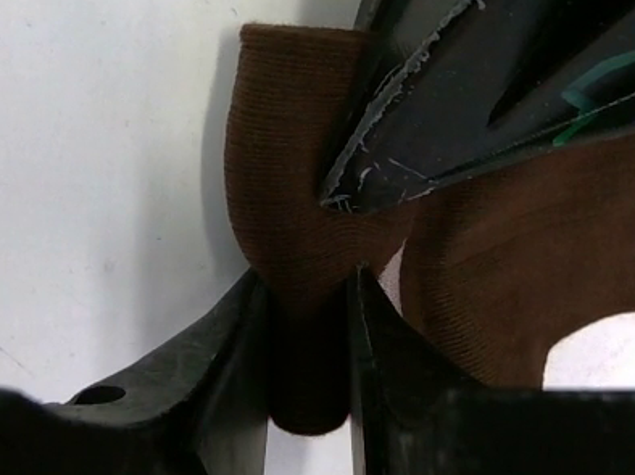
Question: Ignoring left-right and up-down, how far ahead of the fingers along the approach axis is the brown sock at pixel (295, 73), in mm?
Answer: 12

